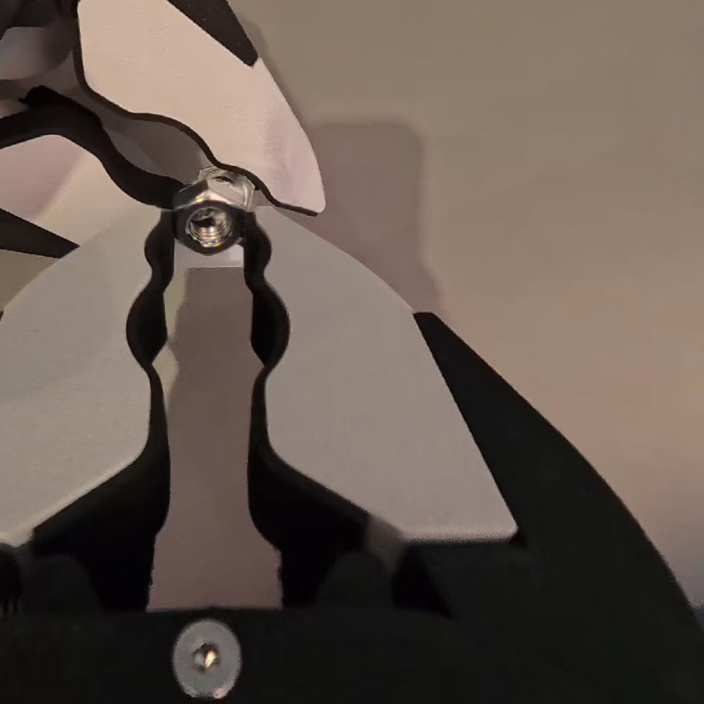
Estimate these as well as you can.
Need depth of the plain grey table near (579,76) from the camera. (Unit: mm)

Approximately 245 mm.

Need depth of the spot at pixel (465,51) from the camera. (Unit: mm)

Approximately 240 mm.

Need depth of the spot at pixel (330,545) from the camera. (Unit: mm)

Approximately 75 mm.

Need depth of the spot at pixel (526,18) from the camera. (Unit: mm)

Approximately 241 mm.

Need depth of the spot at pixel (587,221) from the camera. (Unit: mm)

Approximately 250 mm.

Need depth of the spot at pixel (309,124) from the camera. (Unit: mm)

Approximately 236 mm.

